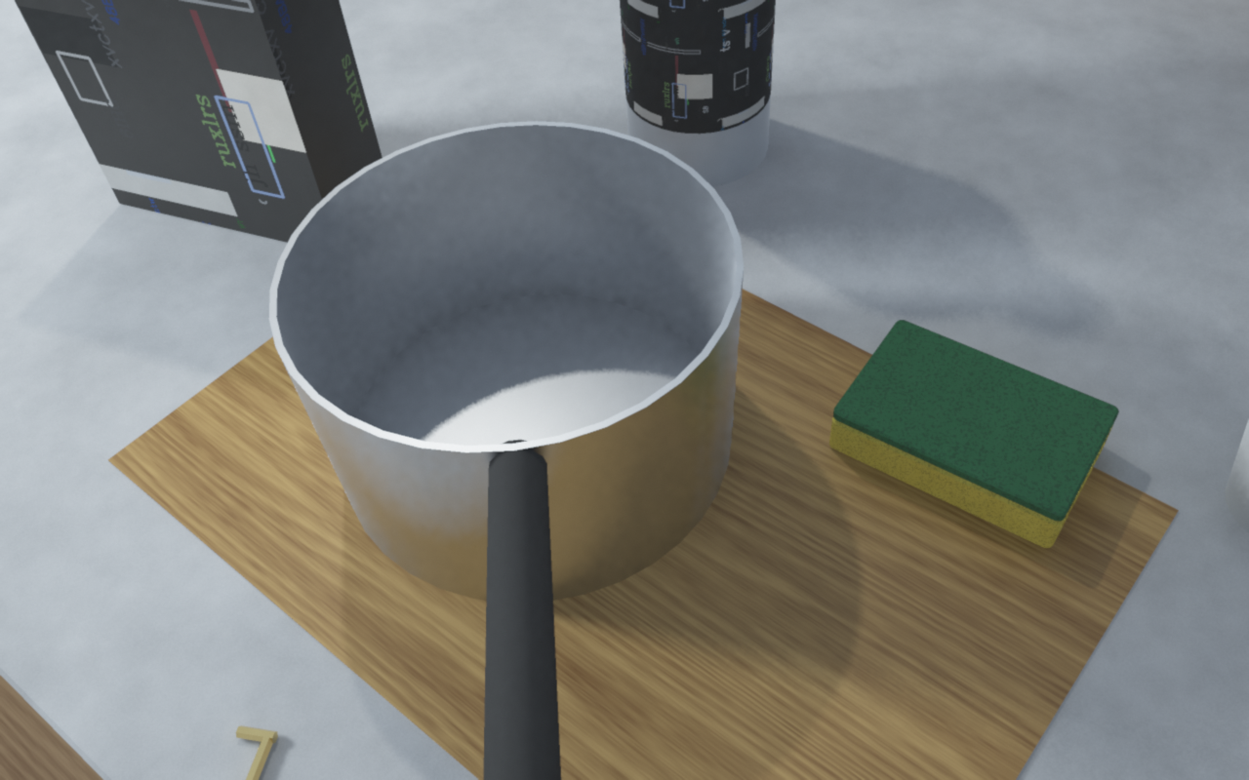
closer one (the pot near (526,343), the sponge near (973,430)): the sponge
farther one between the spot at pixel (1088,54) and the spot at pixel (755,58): the spot at pixel (1088,54)
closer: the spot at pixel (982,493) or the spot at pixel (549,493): the spot at pixel (549,493)
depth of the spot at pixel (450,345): 0.595 metres
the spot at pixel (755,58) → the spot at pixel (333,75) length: 0.233 metres
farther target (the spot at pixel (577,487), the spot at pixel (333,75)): the spot at pixel (333,75)
